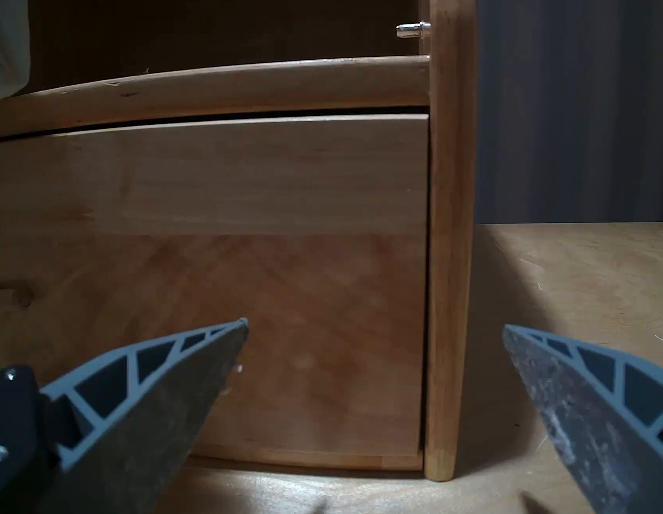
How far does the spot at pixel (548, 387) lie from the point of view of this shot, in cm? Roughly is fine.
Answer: It's 8 cm away.
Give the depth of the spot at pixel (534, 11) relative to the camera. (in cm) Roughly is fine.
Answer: Approximately 76 cm.
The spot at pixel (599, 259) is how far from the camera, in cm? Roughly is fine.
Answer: That's 36 cm.
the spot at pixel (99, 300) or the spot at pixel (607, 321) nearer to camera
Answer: That's the spot at pixel (99, 300).
